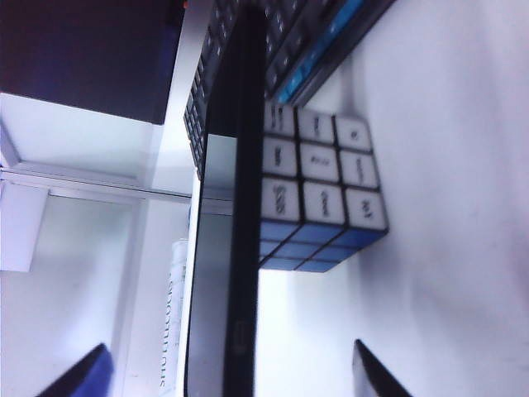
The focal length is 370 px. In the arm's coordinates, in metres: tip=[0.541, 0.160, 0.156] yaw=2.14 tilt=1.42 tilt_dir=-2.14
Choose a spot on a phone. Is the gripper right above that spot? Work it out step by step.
Phone: pixel (238, 208)
Going straight down, the gripper lands at: (464, 365)
Offset right in the picture ≈ 0.003 m
Offset up in the picture ≈ 0.038 m
Picture right, in the arm's axes = (cos(yaw), sin(yaw)) = (cos(2.14), sin(2.14)) = (-0.539, 0.842)
Picture up, in the arm's axes = (-sin(yaw), cos(yaw)) = (-0.842, -0.539)
Move = offset right · picture right + offset up · picture up = 0.003 · (-0.539, 0.842) + 0.038 · (-0.842, -0.539) = (-0.034, -0.018) m
New position = tip + move = (0.541, 0.160) + (-0.034, -0.018) = (0.507, 0.142) m
Length of the move = √((-0.034)² + (-0.018)²) = 0.038 m
Lined up (within 0.02 m)? 0.038 ≥ 0.02, so no
